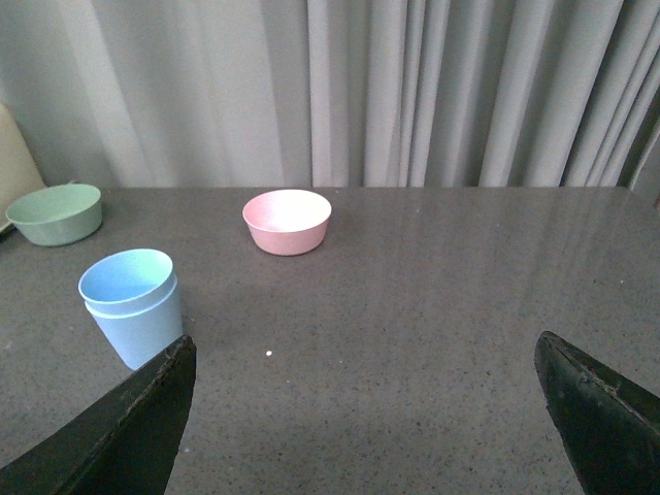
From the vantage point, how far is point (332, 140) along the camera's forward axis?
0.670m

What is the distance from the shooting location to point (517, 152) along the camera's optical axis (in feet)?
2.288

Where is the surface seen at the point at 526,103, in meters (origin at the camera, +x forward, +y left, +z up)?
(0.631, -0.303, 0.230)

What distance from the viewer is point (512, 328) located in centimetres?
42.7

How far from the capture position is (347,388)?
1.201ft

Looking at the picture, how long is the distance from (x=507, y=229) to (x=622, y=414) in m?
0.567

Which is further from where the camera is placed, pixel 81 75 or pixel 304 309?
pixel 81 75

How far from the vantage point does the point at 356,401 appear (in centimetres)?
35.5

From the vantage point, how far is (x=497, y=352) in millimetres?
399

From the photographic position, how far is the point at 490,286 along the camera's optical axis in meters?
0.486

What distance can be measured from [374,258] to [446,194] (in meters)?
0.235

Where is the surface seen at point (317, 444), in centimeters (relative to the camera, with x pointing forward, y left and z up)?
(32.2, 1.0, -15.2)

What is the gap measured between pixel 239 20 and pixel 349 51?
16.1 centimetres

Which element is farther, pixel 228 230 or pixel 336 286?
pixel 228 230

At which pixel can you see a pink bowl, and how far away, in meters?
[287, 221], 0.608 meters

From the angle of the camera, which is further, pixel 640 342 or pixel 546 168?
pixel 546 168

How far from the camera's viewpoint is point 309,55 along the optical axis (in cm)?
60.5

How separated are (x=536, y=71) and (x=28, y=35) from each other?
2.473 feet
